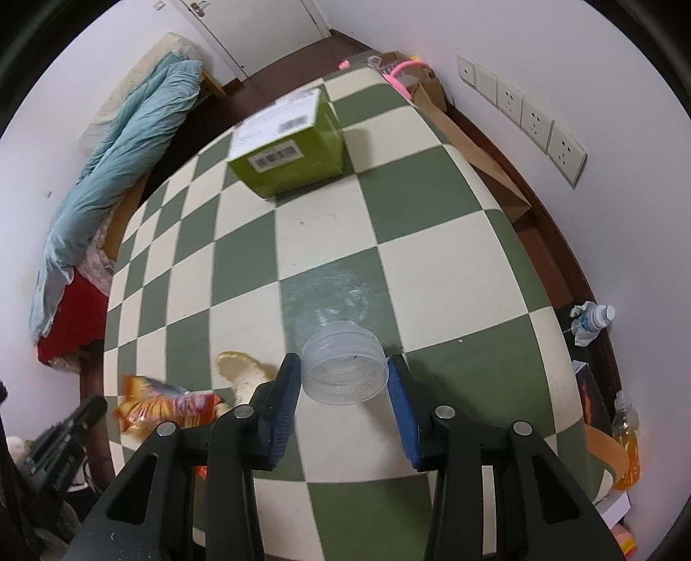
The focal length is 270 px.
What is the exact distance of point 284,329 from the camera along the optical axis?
0.190 m

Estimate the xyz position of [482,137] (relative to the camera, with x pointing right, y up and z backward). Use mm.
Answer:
(401, 452, -599)

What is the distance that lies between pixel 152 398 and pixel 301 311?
5.99 inches

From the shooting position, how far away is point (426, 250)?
16.9 centimetres

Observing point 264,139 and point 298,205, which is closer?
point 264,139

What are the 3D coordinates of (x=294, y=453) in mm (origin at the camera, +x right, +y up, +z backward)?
(-34, -110, -157)

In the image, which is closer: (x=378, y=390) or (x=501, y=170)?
(x=378, y=390)

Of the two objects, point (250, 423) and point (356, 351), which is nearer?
point (250, 423)

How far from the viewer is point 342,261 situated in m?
0.190

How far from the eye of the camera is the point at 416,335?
155mm

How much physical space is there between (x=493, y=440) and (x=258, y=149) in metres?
0.232

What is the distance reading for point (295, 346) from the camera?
0.182 m

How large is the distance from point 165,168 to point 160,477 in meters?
2.143

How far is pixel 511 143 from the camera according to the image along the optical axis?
18.96 inches

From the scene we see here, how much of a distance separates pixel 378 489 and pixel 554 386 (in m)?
0.123

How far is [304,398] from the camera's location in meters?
0.168

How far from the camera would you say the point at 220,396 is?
193mm
